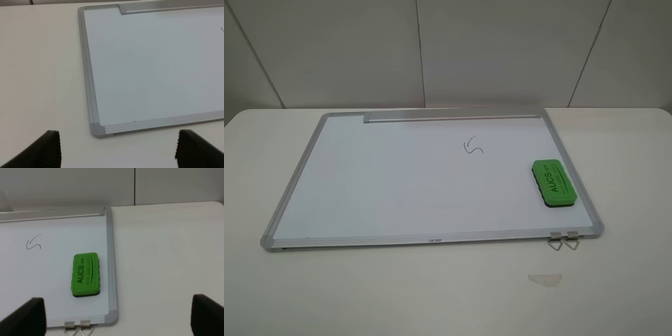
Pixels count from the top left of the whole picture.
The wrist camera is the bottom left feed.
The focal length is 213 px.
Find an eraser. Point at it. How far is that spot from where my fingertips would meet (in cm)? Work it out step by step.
Where the fingertips would meet: at (117, 305), depth ≈ 12.0 cm
Eraser: at (86, 274), depth ≈ 45.5 cm
Forward = object depth - fingertip depth = 45.5 - 12.0 = 33.5 cm
Right of the fingertips ≈ -5.9 cm
Down from the fingertips ≈ 1.8 cm
Total distance = √(forward² + right² + down²) = √(33.5² + (-5.9)² + 1.8²) = 34.1 cm
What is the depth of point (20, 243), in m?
0.573
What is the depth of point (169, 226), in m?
0.593
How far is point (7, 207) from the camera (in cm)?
68.7
